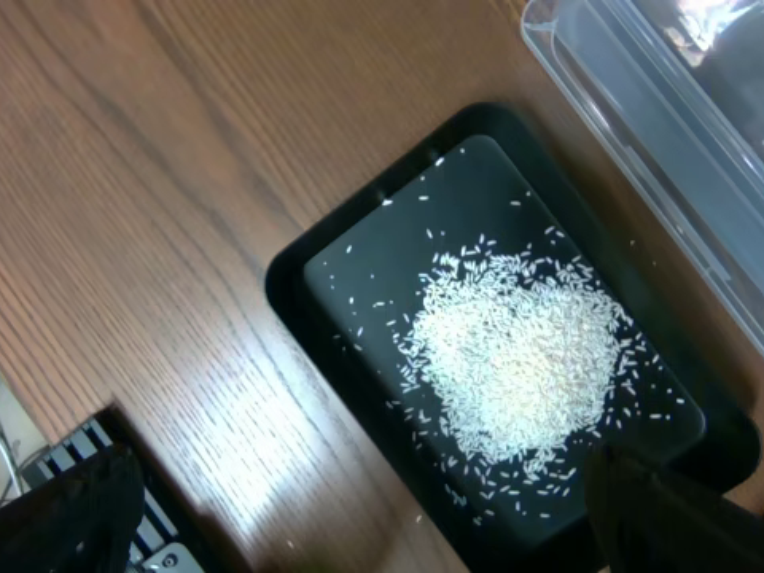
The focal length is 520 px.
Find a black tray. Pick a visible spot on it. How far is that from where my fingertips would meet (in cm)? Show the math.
Where the fingertips would meet: pixel (353, 470), depth: about 9.5 cm
Black tray: pixel (476, 183), depth: about 34.2 cm
Ahead = object depth - fingertip depth = 34.2 - 9.5 = 24.7 cm
Right of the fingertips: about 7.9 cm
Down from the fingertips: about -10.2 cm
Total distance = sqrt(ahead^2 + right^2 + down^2) = sqrt(24.7^2 + 7.9^2 + (-10.2)^2) = 27.9 cm
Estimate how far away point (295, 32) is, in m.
0.354
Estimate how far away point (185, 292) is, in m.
0.375
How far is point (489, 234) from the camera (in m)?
0.343
